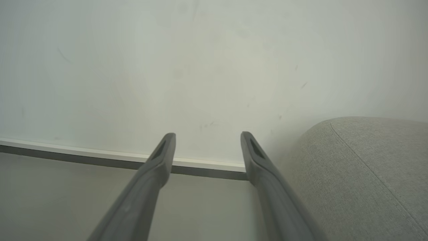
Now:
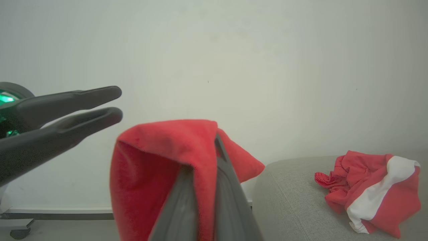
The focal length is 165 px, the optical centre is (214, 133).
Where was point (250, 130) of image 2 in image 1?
[308, 56]
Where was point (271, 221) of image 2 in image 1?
[338, 229]
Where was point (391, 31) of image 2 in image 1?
out of view
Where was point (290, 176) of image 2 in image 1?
[395, 147]
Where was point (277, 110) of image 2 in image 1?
[368, 26]
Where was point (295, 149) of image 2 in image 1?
[369, 106]
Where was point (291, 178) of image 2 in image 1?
[398, 152]
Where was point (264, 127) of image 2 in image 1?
[333, 56]
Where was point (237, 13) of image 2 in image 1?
out of view
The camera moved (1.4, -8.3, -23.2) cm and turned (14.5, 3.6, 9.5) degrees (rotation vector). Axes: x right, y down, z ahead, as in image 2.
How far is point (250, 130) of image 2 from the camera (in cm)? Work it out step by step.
Match in image 1: (308, 56)
Lens distortion: small
With the camera's turn undone = (308, 56) rotated by (-14.5, -3.6, -9.5) degrees = (278, 92)
Shift in y = 92 - 130 = -38 px
Pixels from centre = 92 - 133 = -41 px
Depth = (focal length * move down - pixels from centre * move ahead) / shift = (165 * (-8.3) - (-41) * (-23.2)) / (-38) = (-1369.5 - 951.2) / (-38) = -2320.7 / (-38) = 61.1 cm
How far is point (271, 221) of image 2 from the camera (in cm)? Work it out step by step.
Match in image 1: (338, 229)
Lens distortion: too large to triangulate
Depth ≈ 39.4 cm
